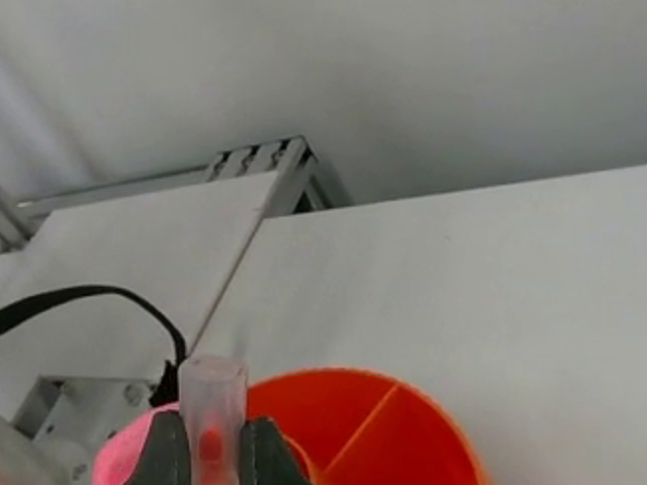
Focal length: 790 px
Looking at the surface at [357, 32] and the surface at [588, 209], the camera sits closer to the surface at [588, 209].
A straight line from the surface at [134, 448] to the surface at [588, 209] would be 309 mm long.
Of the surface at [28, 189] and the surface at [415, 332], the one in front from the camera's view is the surface at [415, 332].
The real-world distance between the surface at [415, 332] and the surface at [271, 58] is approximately 277 mm.
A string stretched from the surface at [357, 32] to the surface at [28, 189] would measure 443 mm.
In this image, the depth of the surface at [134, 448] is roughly 206 mm.
